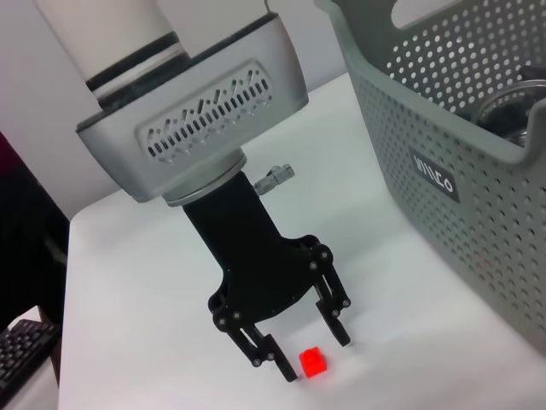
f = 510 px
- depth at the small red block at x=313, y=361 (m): 0.370
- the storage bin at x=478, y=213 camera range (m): 0.294
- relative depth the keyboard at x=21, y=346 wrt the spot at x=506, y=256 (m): 0.584
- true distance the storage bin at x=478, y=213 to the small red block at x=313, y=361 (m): 0.157
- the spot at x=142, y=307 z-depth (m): 0.512
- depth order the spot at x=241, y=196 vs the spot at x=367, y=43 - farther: spot at x=367, y=43
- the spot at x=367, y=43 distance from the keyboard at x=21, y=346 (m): 0.754
